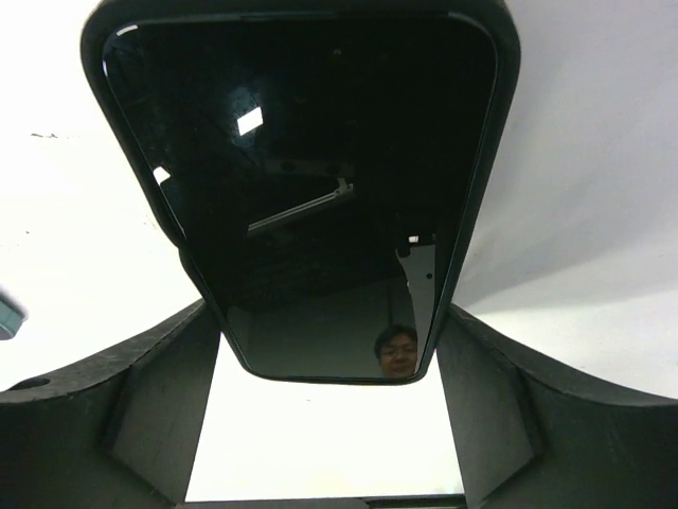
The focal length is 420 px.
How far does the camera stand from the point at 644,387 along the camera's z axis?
20.7 cm

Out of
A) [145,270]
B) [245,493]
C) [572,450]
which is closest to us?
[572,450]

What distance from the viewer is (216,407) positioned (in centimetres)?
25.7

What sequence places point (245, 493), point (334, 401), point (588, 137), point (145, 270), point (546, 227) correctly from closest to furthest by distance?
point (588, 137) → point (546, 227) → point (145, 270) → point (334, 401) → point (245, 493)

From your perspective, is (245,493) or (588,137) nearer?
(588,137)

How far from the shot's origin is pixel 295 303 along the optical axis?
12.9 cm

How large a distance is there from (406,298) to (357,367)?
45 millimetres

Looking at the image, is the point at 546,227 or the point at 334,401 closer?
the point at 546,227

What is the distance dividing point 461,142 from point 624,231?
0.07 meters

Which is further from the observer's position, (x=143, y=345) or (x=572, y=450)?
(x=143, y=345)

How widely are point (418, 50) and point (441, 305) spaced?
0.08 meters

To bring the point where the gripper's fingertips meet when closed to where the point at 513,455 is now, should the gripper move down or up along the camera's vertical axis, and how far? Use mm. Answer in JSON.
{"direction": "down", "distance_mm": 21}

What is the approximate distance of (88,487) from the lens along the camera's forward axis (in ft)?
0.23

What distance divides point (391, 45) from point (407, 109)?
0.041ft

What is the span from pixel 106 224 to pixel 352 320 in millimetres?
80

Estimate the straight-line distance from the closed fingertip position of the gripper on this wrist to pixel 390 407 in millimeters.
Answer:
123

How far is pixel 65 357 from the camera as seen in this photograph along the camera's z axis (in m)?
0.21

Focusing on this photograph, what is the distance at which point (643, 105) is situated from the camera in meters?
0.09

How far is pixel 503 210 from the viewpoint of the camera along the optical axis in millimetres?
113

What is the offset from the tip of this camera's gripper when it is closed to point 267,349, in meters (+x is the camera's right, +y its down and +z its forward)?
(-0.022, 0.016, 0.001)

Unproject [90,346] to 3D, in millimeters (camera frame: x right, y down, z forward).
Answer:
(-115, 43, 193)

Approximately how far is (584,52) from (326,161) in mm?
54

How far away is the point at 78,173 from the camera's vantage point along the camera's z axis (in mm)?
108

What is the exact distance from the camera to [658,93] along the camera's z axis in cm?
8.5

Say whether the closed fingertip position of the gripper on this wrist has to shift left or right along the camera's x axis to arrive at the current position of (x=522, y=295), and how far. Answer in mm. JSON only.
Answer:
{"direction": "right", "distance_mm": 68}

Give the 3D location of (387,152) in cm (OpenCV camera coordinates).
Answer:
(1.1, -2.1, 8.7)

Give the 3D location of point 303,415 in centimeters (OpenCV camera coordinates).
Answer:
(-2.1, 10.1, 26.0)
